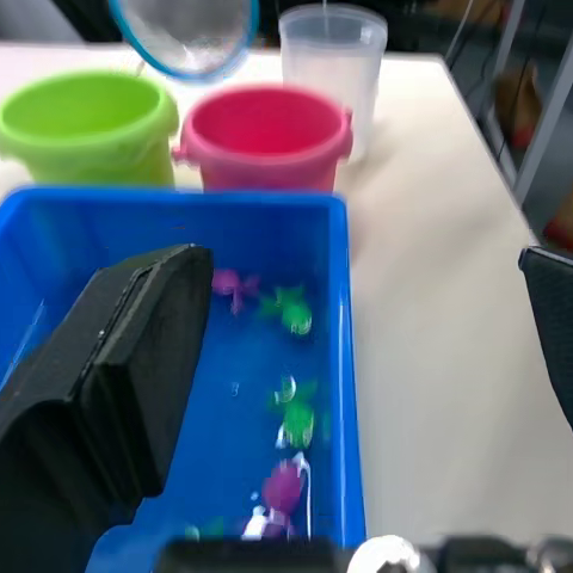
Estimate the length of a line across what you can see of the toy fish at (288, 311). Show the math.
True span ≈ 2.7 cm
Edge pixels: (263, 314), (309, 310)
Span in the image = √((309 - 263)² + (314 - 310)²) = 46 px
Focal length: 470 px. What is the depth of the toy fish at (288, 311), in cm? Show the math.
Distance from the camera = focal length · true span / span in the image = 470 · 2.7 / 46 = 27.6 cm
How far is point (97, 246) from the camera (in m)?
0.282
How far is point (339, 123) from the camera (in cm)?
31.0
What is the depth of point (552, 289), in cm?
8.4
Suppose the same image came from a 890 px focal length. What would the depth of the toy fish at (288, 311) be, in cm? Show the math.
Distance from the camera = focal length · true span / span in the image = 890 · 2.7 / 46 = 52.2 cm
